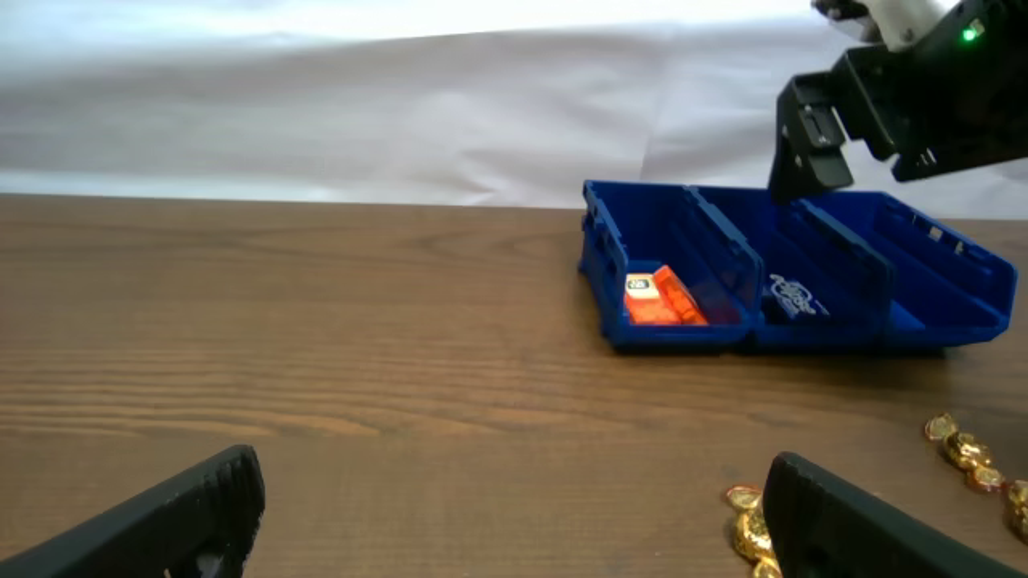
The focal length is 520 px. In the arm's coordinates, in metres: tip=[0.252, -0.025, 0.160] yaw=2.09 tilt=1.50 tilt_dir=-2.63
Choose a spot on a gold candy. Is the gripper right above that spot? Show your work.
Gold candy: at (940, 426)
Spot straight below the gripper: below the picture
Error right in the picture ≈ 0.284 m
Error up in the picture ≈ 0.196 m
Picture right, in the arm's axes = (cos(yaw), sin(yaw)) = (cos(2.09), sin(2.09)) = (-0.496, 0.868)
Picture up, in the arm's axes = (-sin(yaw), cos(yaw)) = (-0.868, -0.496)
Move = error right * picture right + error up * picture up = 0.284 * (-0.496, 0.868) + 0.196 * (-0.868, -0.496) = (-0.311, 0.149) m
Target = tip + move = (0.252, -0.025) + (-0.311, 0.149) = (-0.059, 0.124) m
Length of the move = sqrt((-0.311)^2 + 0.149^2) = 0.345 m
Lined up (within 0.02 m)? 0.345 >= 0.02, so no
